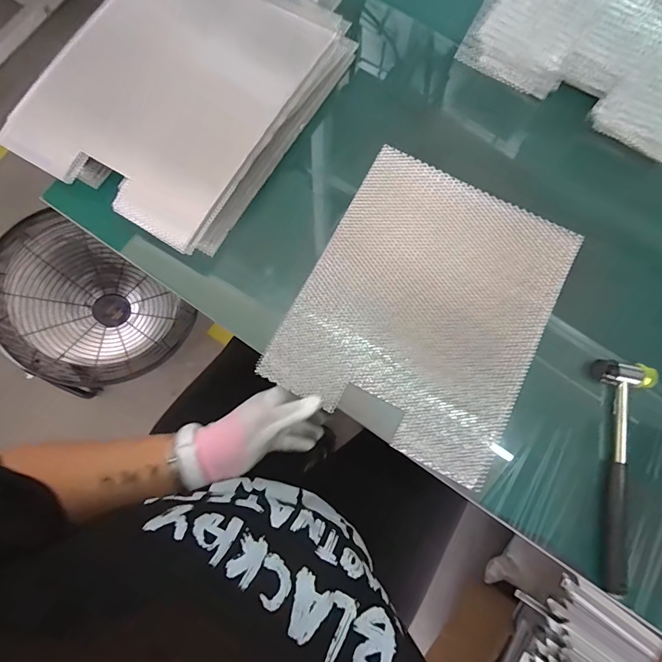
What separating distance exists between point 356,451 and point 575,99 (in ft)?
2.10

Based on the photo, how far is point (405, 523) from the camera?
656 mm

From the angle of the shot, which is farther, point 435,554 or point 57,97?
point 435,554

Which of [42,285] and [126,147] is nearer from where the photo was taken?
[126,147]

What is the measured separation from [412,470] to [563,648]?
30.0cm

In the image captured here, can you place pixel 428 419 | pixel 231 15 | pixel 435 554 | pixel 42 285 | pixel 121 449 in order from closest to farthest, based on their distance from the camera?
pixel 121 449 < pixel 428 419 < pixel 231 15 < pixel 435 554 < pixel 42 285

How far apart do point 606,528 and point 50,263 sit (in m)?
1.04

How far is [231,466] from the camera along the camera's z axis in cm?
41.2

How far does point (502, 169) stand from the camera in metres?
0.71

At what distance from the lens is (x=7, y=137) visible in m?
0.48

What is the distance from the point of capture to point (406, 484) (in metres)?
0.68

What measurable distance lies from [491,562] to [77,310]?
47.54 inches

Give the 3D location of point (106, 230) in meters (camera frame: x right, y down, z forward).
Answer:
(-0.294, -0.132, 0.532)

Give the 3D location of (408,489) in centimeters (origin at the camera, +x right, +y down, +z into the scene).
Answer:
(12.9, 26.6, 68.0)

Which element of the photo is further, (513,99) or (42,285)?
(42,285)

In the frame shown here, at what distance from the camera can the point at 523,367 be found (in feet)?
1.53

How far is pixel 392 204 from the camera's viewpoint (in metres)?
0.51

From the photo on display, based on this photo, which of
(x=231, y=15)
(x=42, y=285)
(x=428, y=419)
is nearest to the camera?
(x=428, y=419)

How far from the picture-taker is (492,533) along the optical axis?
1.11 metres

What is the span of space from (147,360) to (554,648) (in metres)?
1.02

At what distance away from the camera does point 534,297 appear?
19.21 inches

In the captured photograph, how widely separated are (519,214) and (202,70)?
1.469 ft

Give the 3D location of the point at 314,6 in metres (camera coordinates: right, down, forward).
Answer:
(-0.022, -0.433, 0.540)
